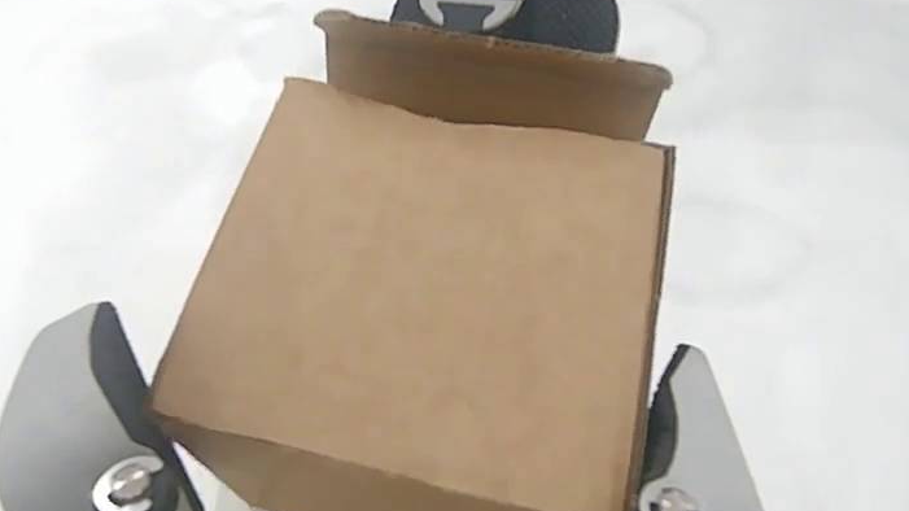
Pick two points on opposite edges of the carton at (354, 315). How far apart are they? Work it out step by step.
Real size ≈ 7.8 cm
Opposite edges: (193, 285), (648, 371)
Apparent size = √((648 - 193)² + (371 - 285)²) = 463 px
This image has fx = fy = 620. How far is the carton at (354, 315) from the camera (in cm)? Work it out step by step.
Distance from the camera = focal length × real size / apparent size = 620 × 7.8 / 463 = 10.4 cm
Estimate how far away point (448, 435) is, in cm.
9.3
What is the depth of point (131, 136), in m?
0.246
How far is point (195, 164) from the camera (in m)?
0.239
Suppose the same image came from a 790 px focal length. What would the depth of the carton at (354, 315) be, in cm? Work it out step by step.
Distance from the camera = focal length × real size / apparent size = 790 × 7.8 / 463 = 13.3 cm
